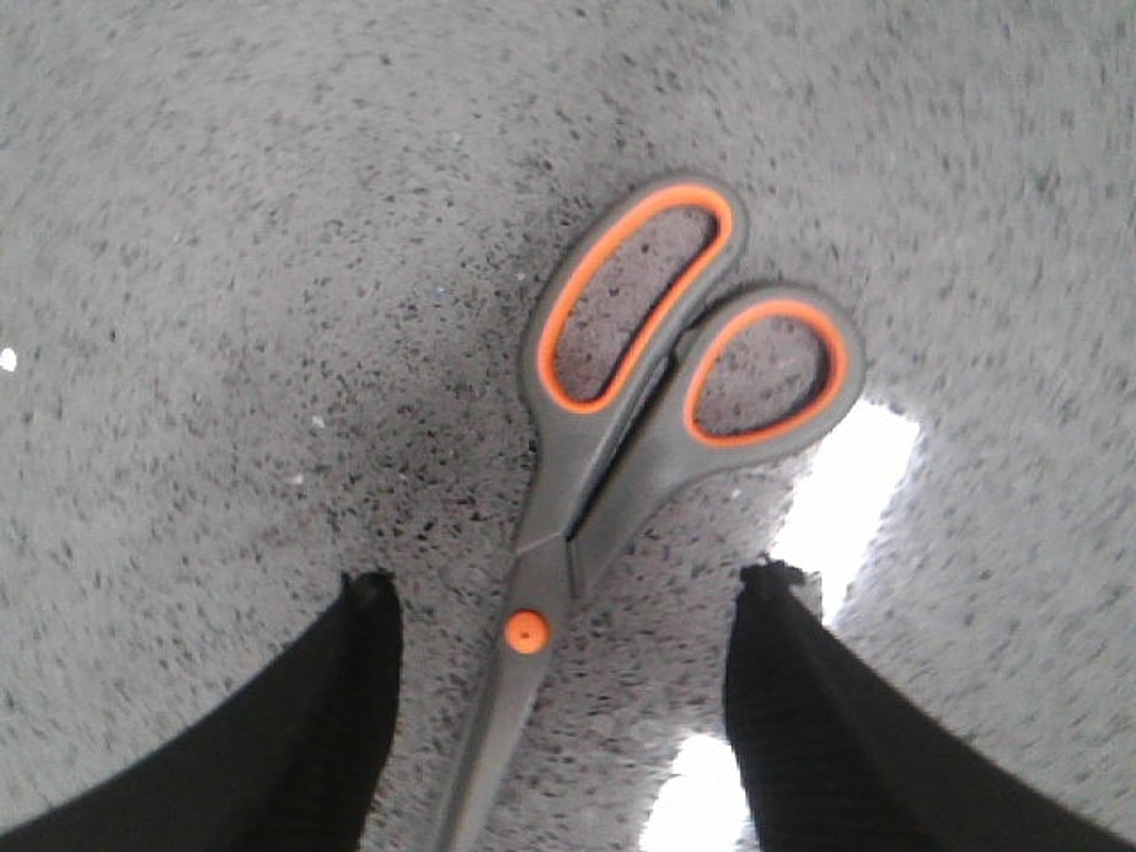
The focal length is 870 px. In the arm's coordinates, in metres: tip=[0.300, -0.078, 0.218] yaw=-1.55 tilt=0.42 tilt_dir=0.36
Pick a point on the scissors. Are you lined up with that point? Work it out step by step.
Scissors: at (622, 448)
Spot straight below the gripper: (614, 541)
Error right in the picture ≈ 0.000 m
Error up in the picture ≈ 0.023 m
Picture right, in the arm's axes = (cos(yaw), sin(yaw)) = (cos(-1.55), sin(-1.55)) = (0.021, -1.000)
Picture up, in the arm's axes = (-sin(yaw), cos(yaw)) = (1.000, 0.021)
Move = error right × picture right + error up × picture up = 0.000 × (0.021, -1.000) + 0.023 × (1.000, 0.021) = (0.023, 0.000) m
New position = tip + move = (0.300, -0.078) + (0.023, 0.000) = (0.323, -0.078) m
Length of the move = √(0.023² + 0.000²) = 0.023 m
Lined up (within 0.02 m)? 0.023 ≥ 0.02, so no
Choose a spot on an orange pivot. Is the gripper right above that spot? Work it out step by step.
Orange pivot: at (526, 629)
Spot straight below the gripper: (614, 541)
Error right in the picture ≈ -0.021 m
Error up in the picture ≈ -0.023 m
Picture right, in the arm's axes = (cos(yaw), sin(yaw)) = (cos(-1.55), sin(-1.55)) = (0.021, -1.000)
Picture up, in the arm's axes = (-sin(yaw), cos(yaw)) = (1.000, 0.021)
Move = error right × picture right + error up × picture up = -0.021 × (0.021, -1.000) + (-0.023) × (1.000, 0.021) = (-0.023, 0.021) m
New position = tip + move = (0.300, -0.078) + (-0.023, 0.021) = (0.277, -0.057) m
Length of the move = √((-0.023)² + 0.021²) = 0.031 m
Lined up (within 0.02 m)? 0.031 ≥ 0.02, so no
